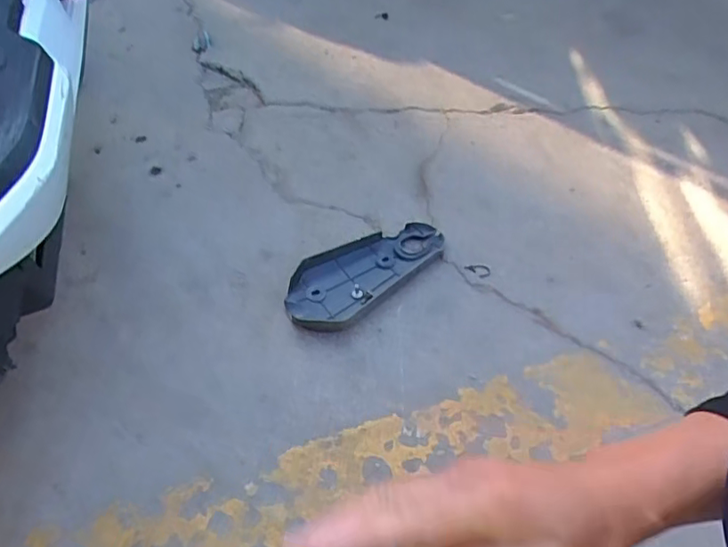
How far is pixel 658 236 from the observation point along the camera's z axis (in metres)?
0.908

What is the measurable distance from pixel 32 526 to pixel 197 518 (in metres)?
0.158

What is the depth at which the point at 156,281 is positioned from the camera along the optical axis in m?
0.794

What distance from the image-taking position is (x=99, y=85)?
1047mm

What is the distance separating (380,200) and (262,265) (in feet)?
0.712

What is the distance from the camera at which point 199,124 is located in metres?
1.032

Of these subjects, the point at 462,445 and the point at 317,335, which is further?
the point at 317,335

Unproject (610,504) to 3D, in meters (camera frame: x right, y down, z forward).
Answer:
(0.114, 0.107, 0.267)

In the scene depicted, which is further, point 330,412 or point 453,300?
point 453,300

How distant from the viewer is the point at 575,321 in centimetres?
78.2

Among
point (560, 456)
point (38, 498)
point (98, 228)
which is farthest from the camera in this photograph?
point (98, 228)

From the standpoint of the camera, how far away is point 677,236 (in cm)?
90.6

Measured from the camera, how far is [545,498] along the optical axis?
25.8 centimetres

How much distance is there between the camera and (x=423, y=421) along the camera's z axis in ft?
2.199

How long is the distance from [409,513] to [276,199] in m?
0.717

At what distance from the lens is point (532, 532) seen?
9.79 inches

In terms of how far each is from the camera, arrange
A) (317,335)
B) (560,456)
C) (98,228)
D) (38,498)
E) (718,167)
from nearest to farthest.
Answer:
(38,498), (560,456), (317,335), (98,228), (718,167)

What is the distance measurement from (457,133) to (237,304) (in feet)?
1.726

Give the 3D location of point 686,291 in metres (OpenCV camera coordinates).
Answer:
(0.462, 0.026, 0.824)

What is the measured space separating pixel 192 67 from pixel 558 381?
901mm

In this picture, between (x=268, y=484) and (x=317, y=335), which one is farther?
(x=317, y=335)

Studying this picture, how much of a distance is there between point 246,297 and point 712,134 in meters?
0.980

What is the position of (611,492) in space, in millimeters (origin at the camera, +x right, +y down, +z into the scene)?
(119, 105, 277)
